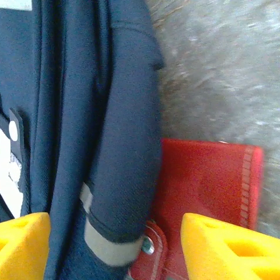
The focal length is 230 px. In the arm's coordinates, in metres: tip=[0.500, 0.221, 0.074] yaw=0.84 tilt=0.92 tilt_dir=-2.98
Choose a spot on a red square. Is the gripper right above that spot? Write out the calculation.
Red square: at (206, 186)
Spot straight below the gripper: (124, 221)
Offset right in the image ~ 0.021 m
Offset up in the image ~ 0.013 m
Image right, in the arm's axes = (cos(yaw), sin(yaw)) = (cos(0.84), sin(0.84)) = (0.667, 0.745)
Image up, in the arm's axes = (-sin(yaw), cos(yaw)) = (-0.745, 0.667)
Move = offset right * image right + offset up * image up = 0.021 * (0.667, 0.745) + 0.013 * (-0.745, 0.667) = (0.004, 0.024) m
Target = tip + move = (0.500, 0.221) + (0.004, 0.024) = (0.504, 0.245) m
Length of the move = sqrt(0.004**2 + 0.024**2) = 0.024 m
Lined up (within 0.02 m)? 0.024 >= 0.02, so no
